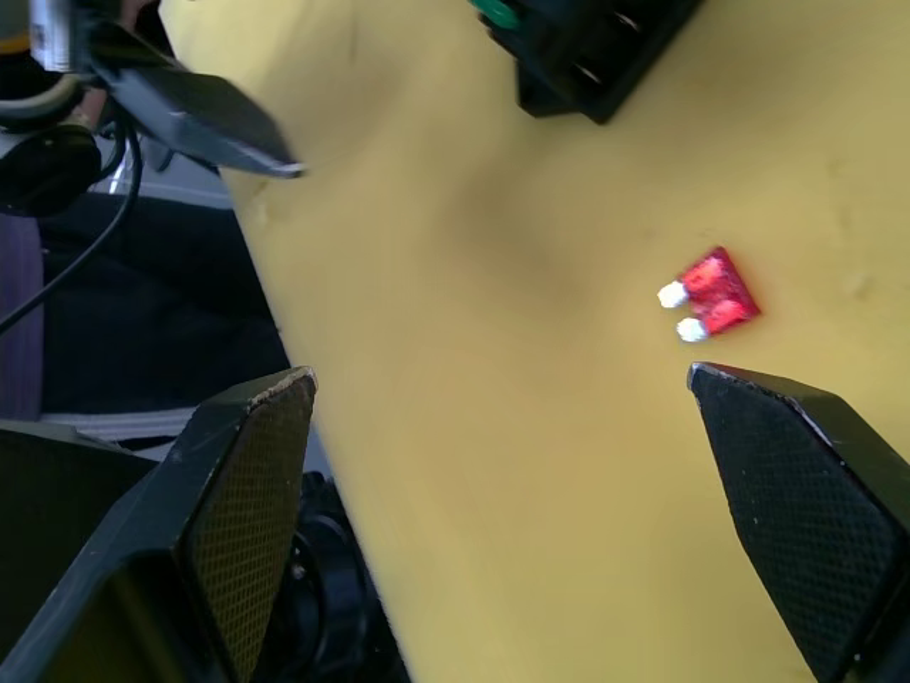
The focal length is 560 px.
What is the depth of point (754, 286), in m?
0.129
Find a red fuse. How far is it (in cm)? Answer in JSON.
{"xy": [713, 285], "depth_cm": 13.4}
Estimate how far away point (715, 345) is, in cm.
13.3
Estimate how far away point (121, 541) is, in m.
0.057
